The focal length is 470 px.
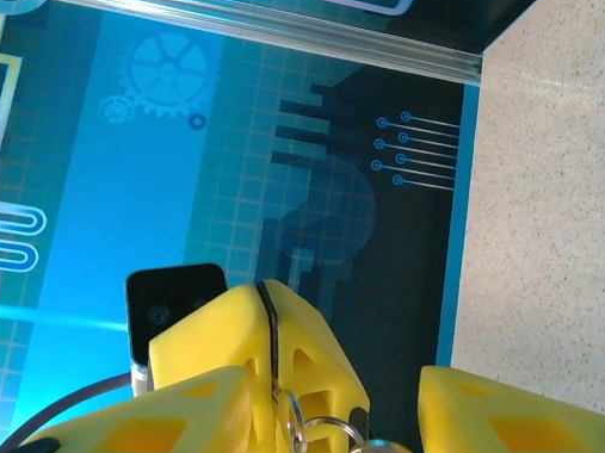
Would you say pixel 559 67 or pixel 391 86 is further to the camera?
pixel 391 86

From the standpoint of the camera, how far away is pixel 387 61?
2.507 feet

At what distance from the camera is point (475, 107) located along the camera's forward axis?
74.1 centimetres

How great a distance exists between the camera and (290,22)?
2.447 ft

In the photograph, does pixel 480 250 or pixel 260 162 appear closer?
pixel 480 250

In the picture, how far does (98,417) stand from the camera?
0.072 m

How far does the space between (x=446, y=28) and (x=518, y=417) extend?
2.448 feet

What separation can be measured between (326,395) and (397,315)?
2.137 feet

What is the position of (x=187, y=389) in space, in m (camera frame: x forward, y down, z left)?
(0.082, 0.028, 0.020)

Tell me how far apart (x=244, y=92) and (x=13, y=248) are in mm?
415

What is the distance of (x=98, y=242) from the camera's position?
71.4 cm

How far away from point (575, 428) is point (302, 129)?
0.721 metres

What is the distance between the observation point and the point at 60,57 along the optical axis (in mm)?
735

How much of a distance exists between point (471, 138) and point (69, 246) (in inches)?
25.19

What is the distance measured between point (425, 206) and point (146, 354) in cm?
63.9

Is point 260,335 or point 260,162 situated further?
point 260,162

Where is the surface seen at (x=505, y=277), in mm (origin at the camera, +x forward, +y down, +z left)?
(550, 61, -244)

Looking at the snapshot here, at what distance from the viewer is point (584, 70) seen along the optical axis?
454 mm

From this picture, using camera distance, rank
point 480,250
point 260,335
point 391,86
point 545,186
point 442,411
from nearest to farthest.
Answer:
1. point 442,411
2. point 260,335
3. point 545,186
4. point 480,250
5. point 391,86

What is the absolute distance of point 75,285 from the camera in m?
0.705

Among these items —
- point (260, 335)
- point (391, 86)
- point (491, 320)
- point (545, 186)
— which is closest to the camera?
point (260, 335)

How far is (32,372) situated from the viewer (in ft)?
2.256

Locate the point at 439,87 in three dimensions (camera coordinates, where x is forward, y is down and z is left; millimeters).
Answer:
(787, -240, -237)
